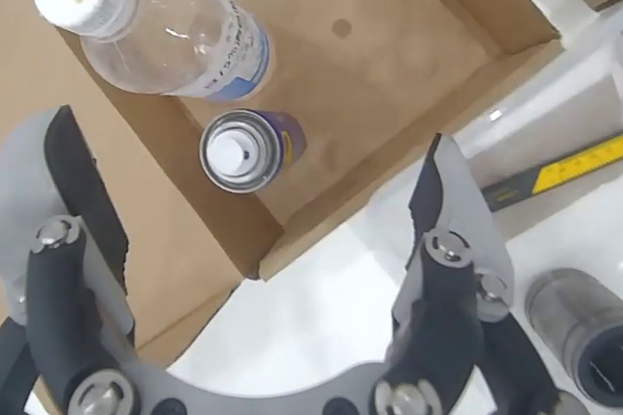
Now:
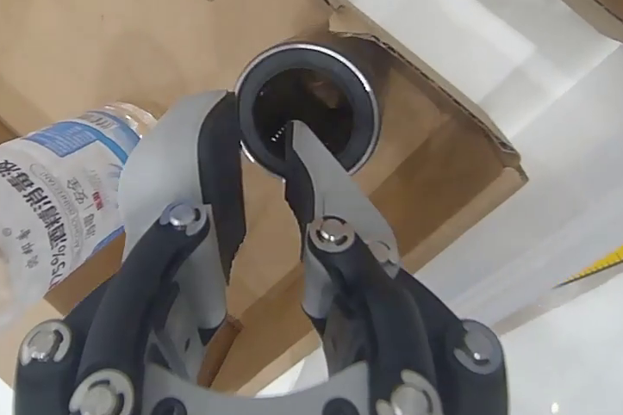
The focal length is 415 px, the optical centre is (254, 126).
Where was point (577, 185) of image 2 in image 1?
[570, 115]
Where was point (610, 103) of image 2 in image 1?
[593, 60]
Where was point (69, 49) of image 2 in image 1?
out of view
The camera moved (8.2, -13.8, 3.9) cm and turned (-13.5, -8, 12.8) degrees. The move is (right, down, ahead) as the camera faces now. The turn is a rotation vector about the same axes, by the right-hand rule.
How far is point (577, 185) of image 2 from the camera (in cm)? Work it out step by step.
Match in image 1: (570, 115)
Lens distortion: too large to triangulate
Estimated depth: about 17.7 cm
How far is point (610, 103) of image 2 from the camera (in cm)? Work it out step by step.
Match in image 1: (593, 60)
Lens distortion: too large to triangulate
Estimated depth: about 16.4 cm
